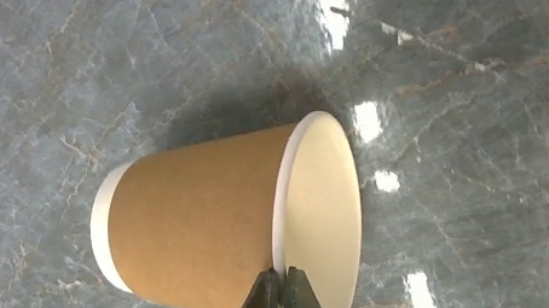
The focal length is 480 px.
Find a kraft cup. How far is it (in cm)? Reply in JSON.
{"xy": [189, 220], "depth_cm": 16.9}
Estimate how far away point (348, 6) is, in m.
0.175
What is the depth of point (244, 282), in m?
0.158
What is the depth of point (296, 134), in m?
0.163
